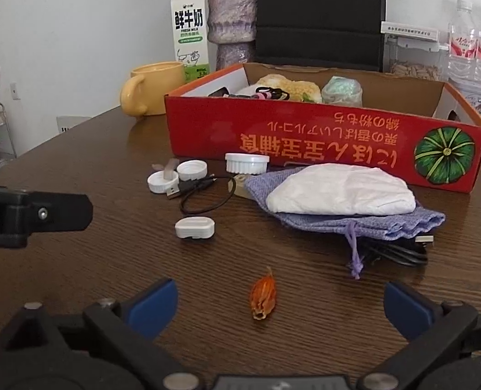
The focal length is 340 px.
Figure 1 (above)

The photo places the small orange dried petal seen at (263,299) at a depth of 18.1 cm.
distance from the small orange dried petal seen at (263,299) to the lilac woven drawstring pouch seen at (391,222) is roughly 8.7 cm
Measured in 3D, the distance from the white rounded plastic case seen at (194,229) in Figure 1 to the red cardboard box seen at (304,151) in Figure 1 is 14.2 cm.
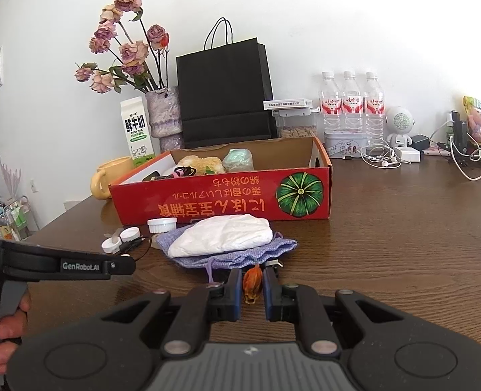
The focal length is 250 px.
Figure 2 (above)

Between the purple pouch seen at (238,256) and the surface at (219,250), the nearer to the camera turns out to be the purple pouch seen at (238,256).
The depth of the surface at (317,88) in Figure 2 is 65.2 cm.
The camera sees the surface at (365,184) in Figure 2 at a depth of 40.6 cm.
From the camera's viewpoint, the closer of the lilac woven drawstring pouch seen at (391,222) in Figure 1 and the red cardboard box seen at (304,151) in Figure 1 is the lilac woven drawstring pouch.
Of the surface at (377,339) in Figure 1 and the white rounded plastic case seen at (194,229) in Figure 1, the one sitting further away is the white rounded plastic case seen at (194,229) in Figure 1.
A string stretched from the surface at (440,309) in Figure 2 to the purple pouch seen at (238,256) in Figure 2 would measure 18.3 cm.
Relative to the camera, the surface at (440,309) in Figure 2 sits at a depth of 13.9 cm.
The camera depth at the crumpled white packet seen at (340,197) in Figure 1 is 24.5 cm.
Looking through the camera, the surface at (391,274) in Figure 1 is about 20.1 cm away.
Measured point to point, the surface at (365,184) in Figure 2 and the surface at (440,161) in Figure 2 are 30.5 cm apart.
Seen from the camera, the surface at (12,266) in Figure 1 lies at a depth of 23.0 cm.
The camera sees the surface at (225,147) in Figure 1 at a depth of 35.2 cm.
